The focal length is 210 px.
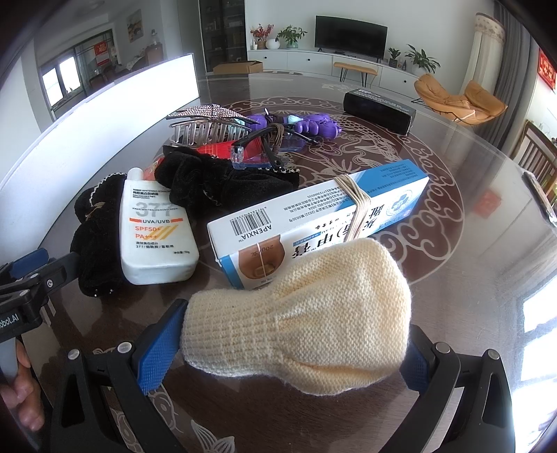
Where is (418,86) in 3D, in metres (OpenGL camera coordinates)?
(1.175, 1.321, -1.208)

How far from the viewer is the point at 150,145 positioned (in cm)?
22.9

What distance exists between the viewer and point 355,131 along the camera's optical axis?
0.766 ft

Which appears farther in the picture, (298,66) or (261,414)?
(298,66)

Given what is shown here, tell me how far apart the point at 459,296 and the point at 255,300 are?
0.143 m

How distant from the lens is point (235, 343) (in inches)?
2.89

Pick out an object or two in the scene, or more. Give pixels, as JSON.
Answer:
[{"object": "window", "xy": [69, 75]}, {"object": "glossy table", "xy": [470, 244]}]

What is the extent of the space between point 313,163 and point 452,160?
217 millimetres

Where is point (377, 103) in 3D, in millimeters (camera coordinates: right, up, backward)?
(131, 187, -230)

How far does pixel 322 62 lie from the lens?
1.917 metres

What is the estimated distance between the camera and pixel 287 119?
20.7 cm

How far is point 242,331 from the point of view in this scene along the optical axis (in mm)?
75

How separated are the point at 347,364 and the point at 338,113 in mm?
312

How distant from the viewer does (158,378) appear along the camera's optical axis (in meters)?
0.062

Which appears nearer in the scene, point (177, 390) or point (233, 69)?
point (177, 390)

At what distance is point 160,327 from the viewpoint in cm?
7.5

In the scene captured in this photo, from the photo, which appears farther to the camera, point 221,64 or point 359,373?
point 221,64

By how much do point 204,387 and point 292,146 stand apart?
0.211 m
